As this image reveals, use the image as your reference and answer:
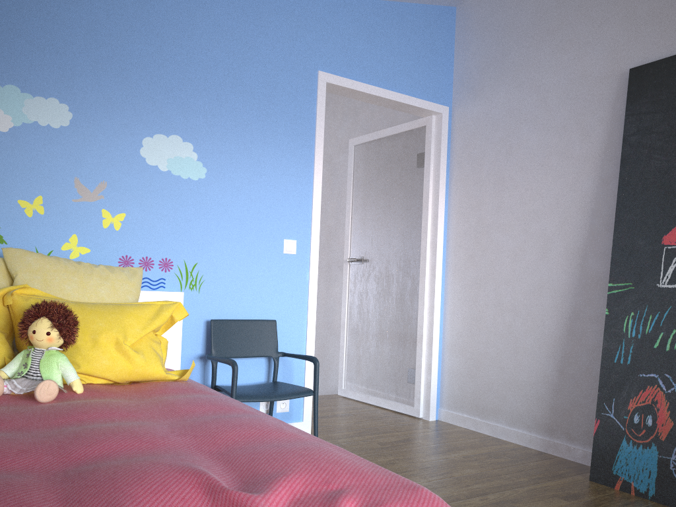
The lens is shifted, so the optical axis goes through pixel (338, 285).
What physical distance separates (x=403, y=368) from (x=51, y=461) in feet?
10.1

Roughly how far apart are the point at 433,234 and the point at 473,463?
1596 mm

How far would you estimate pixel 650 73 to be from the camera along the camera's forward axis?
9.20ft

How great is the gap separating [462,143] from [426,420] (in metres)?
1.87

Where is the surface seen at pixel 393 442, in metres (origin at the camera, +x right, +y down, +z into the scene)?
(0.32, 0.89, 3.32)

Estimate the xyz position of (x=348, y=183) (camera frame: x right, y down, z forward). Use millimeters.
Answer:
(83, -821, 4713)

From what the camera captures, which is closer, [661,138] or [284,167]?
[661,138]

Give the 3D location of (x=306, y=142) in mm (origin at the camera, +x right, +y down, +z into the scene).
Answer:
(-182, -831, 3387)

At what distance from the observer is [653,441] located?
2555 millimetres

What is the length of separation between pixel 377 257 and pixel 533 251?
1324 millimetres

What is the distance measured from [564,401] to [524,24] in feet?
7.30

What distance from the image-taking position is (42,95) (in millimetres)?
2641

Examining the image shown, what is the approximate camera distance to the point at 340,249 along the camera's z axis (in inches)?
201

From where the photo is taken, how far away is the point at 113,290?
8.24ft

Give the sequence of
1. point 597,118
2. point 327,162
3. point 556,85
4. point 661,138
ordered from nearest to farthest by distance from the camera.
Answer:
point 661,138
point 597,118
point 556,85
point 327,162

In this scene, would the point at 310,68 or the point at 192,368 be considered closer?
the point at 192,368

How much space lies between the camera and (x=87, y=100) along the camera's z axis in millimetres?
2743

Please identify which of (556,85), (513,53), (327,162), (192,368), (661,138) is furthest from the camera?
(327,162)

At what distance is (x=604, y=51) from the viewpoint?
3.06 m

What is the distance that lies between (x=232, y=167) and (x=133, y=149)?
0.52m

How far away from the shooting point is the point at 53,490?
1.10 m

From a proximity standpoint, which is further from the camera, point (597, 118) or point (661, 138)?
point (597, 118)

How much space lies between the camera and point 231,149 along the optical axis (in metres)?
3.14
